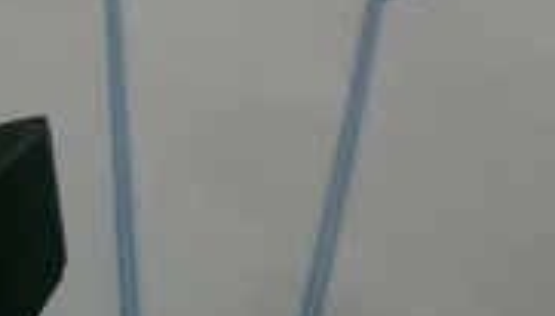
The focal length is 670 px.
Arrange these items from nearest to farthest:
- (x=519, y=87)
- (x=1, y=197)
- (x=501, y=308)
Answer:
(x=1, y=197) < (x=501, y=308) < (x=519, y=87)

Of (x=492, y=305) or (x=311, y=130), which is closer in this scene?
(x=492, y=305)

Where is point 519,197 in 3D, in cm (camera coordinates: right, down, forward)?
(7.5, 1.2, 20.1)

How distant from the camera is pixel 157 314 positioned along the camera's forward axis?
20.6cm

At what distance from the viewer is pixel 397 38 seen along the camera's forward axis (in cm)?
23.3

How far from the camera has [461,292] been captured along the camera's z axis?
193 mm

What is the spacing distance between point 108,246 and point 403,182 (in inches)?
3.77

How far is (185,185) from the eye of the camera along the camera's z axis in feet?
0.729

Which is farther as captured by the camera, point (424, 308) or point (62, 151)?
point (62, 151)

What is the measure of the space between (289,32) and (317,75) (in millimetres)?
22

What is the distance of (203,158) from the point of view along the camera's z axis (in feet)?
0.740

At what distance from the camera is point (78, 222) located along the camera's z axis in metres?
0.223

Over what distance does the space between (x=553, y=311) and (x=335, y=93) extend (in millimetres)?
97

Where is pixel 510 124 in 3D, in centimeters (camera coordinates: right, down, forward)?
(7.6, -1.1, 21.2)

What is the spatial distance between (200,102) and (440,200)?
8.9 centimetres

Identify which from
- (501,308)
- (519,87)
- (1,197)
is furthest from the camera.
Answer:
(519,87)

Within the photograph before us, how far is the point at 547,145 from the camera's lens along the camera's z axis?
207mm

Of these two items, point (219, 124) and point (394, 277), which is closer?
point (394, 277)

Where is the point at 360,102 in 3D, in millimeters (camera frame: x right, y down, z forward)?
(28, -19, 224)

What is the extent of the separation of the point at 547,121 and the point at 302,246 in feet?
0.291

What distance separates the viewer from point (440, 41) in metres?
0.229

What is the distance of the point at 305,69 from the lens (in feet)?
0.766
